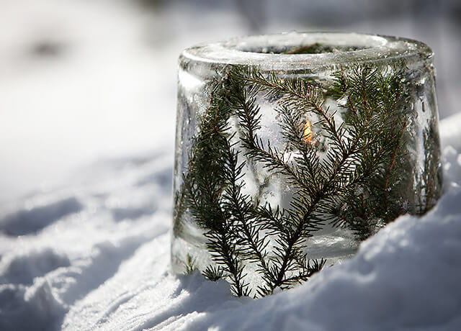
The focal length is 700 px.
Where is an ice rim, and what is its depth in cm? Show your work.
Position in the image: (311, 60)
Opposite edges: (181, 53), (430, 49)
Apparent span = √((430 − 181)² + (53 − 49)²) = 249 px
True span ≈ 21.5 cm
Distance from the camera = focal length × true span ÷ apparent span = 700 × 21.5 ÷ 249 = 60.4 cm
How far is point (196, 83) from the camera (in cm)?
59.3
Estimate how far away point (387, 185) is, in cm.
57.2
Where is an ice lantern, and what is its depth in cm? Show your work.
Position in the image: (303, 140)
Opposite edges: (173, 177), (435, 106)
Apparent span = √((435 − 173)² + (177 − 106)²) = 271 px
True span ≈ 21.9 cm
Distance from the camera = focal length × true span ÷ apparent span = 700 × 21.9 ÷ 271 = 56.6 cm
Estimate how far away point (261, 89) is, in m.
0.552
